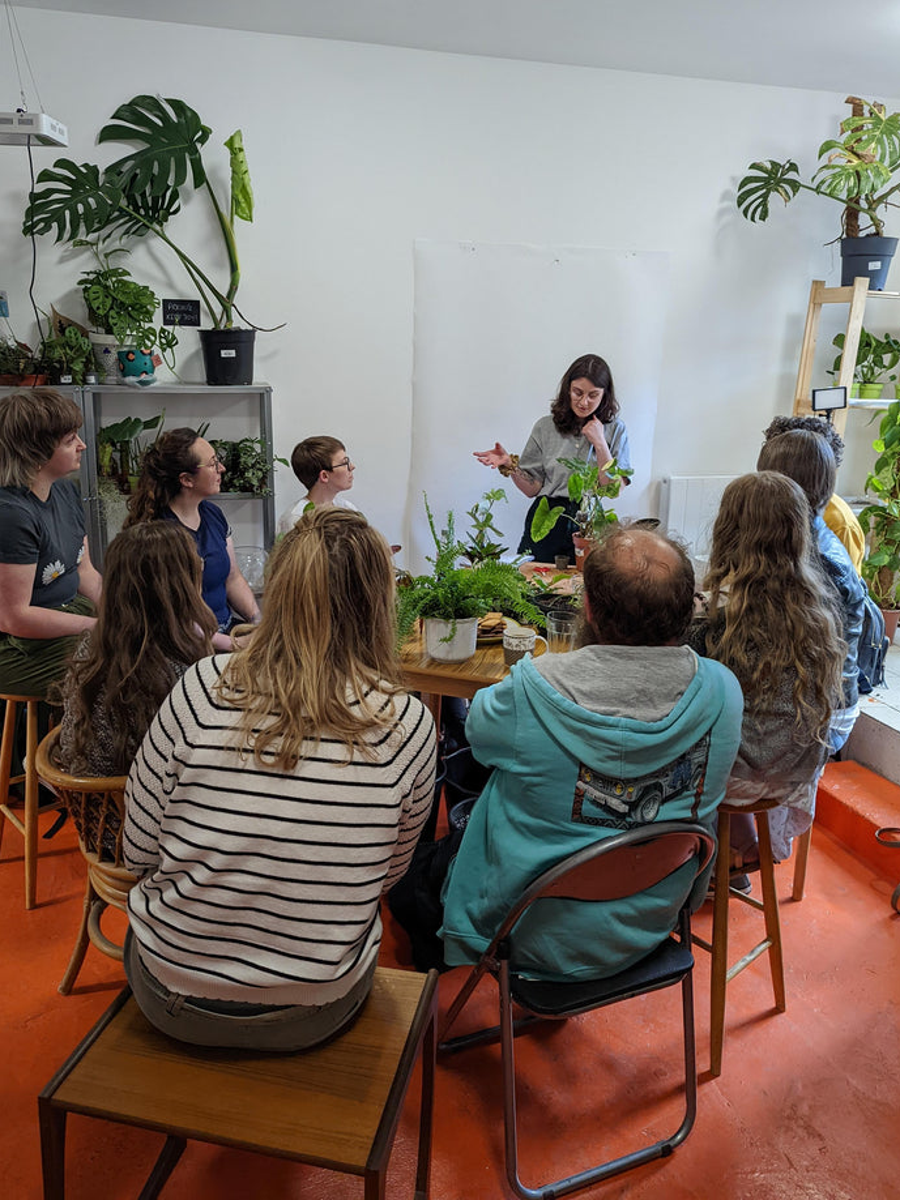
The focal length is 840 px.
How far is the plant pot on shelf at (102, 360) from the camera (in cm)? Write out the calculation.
Opposite edges: (102, 332), (113, 384)
Physical span ≈ 21.2 cm
Span in pixels = √((113 - 102)² + (384 - 332)²) = 53 px
Depth = focal length × physical span / span in pixels = 840 × 21.2 / 53 = 336.0 cm
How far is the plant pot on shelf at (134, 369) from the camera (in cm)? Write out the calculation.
Opposite edges: (133, 347), (133, 385)
Physical span ≈ 15.6 cm
Span in pixels = 385 - 347 = 38 px
Depth = focal length × physical span / span in pixels = 840 × 15.6 / 38 = 344.8 cm
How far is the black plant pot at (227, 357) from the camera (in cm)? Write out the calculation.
Opposite edges: (227, 328), (227, 386)
Physical span ≈ 24.1 cm
Span in pixels = 386 - 328 = 58 px
Depth = focal length × physical span / span in pixels = 840 × 24.1 / 58 = 349.0 cm
